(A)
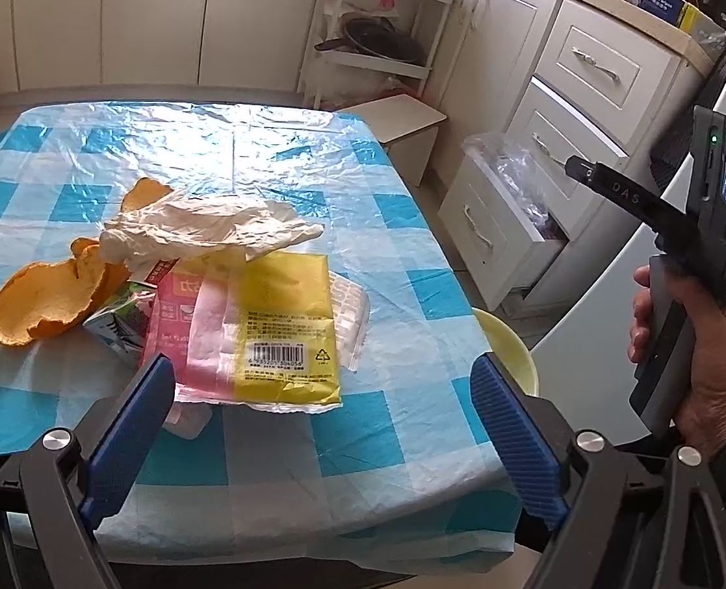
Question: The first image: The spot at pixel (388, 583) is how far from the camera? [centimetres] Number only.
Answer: 53.2

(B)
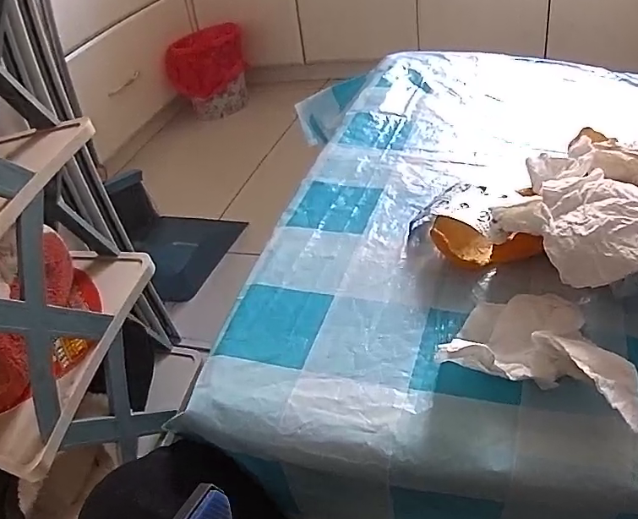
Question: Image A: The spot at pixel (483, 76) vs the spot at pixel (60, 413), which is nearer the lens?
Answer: spot at pixel (60, 413)

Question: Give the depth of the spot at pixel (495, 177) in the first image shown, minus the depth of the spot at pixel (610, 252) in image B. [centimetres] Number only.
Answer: 62.3

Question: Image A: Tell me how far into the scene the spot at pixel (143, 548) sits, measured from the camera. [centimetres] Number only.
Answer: 16.7

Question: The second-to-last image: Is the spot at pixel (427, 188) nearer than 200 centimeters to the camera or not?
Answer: Yes

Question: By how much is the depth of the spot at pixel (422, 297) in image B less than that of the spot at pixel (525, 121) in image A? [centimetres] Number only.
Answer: 53.3

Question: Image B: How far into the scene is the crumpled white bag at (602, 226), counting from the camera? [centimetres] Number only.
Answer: 20.9

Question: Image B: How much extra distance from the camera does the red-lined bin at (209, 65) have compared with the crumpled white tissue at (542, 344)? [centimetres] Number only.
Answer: 124.3

